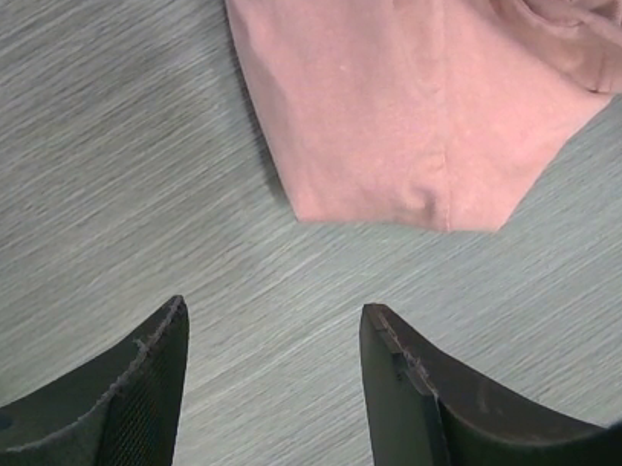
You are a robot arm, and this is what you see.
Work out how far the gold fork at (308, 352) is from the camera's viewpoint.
not in view
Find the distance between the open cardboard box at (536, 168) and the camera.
not visible
